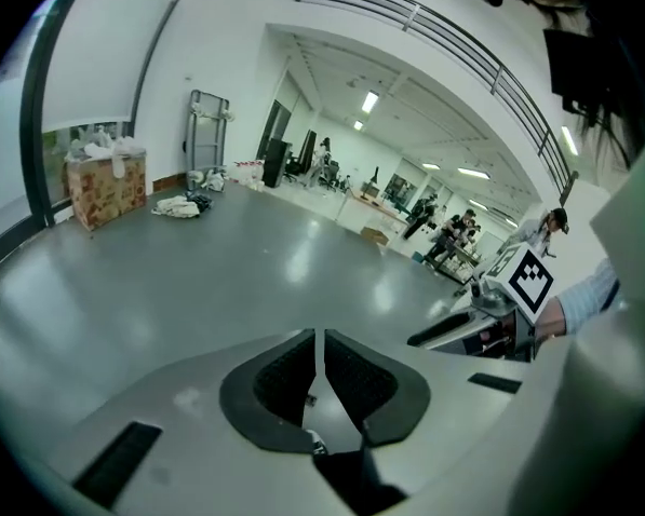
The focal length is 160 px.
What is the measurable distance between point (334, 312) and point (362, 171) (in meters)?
6.223

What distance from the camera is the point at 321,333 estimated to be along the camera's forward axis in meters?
0.863

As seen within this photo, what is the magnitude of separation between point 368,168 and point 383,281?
5.677 m

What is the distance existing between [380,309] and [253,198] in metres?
1.968

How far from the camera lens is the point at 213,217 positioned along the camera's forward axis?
130.5 cm

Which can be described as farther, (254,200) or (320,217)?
(320,217)

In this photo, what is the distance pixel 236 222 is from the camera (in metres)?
1.384

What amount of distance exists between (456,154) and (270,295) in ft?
17.654

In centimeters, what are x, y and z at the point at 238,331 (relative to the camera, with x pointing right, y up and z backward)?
(-39.6, -35.2, -68.7)

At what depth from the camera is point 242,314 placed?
2.508 ft

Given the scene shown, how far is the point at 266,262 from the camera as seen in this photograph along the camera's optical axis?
1.145m

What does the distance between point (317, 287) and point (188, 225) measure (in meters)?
1.145

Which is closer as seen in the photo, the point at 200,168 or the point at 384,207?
the point at 200,168

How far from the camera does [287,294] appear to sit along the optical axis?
996mm

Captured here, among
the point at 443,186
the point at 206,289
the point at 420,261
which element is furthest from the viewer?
the point at 443,186

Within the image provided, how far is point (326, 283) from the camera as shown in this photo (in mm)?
1219

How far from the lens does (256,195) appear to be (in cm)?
209.2

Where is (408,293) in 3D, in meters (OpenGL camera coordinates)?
(0.885, -0.365, -1.554)

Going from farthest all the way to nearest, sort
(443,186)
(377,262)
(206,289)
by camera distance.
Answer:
(443,186) → (377,262) → (206,289)

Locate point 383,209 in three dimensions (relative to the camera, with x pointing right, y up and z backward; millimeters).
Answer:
(895, 708, -2277)

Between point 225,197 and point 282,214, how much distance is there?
73.4cm

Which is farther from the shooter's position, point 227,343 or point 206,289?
point 206,289

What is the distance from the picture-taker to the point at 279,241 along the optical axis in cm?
142.8
